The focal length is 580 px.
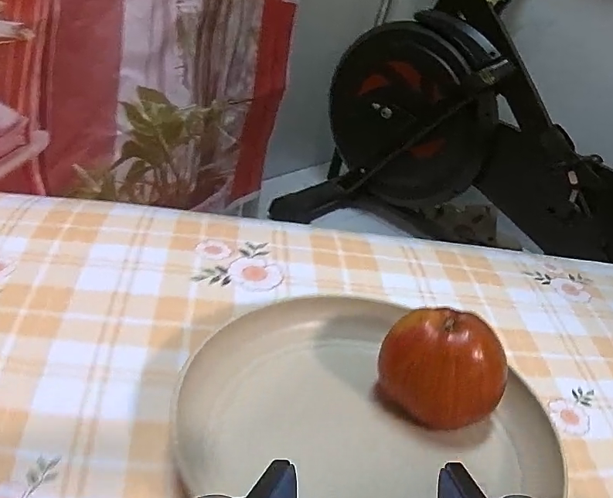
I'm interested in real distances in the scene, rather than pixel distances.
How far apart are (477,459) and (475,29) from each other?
1155 mm

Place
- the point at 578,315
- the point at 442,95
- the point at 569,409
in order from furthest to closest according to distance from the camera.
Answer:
1. the point at 442,95
2. the point at 578,315
3. the point at 569,409

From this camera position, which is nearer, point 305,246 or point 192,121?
point 305,246

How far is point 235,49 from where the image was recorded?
34.37 inches

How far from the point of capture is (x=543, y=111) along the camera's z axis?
115.2 cm

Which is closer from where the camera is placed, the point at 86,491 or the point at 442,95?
the point at 86,491

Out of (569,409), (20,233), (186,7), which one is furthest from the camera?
(186,7)

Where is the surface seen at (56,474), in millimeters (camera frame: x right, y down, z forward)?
(-119, 100, 236)

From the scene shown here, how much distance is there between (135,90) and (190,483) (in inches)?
24.97

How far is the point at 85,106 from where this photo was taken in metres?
0.679

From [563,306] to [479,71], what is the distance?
2.928 feet

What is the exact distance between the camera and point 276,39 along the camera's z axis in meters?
0.950

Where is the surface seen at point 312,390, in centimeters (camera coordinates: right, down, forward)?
(0.3, 7.5, 30.3)

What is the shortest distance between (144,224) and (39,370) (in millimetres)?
165

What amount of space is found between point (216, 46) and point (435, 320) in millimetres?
680

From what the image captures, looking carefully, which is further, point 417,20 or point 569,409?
point 417,20

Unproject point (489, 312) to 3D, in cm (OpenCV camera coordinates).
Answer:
(13.4, 4.4, 40.8)

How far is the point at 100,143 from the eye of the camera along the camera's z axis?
0.731m

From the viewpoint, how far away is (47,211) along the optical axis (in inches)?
16.79

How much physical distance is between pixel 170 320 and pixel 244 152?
2.359ft

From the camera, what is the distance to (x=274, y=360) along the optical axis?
1.018 feet

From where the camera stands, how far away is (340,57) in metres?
1.571

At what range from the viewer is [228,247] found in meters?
0.421
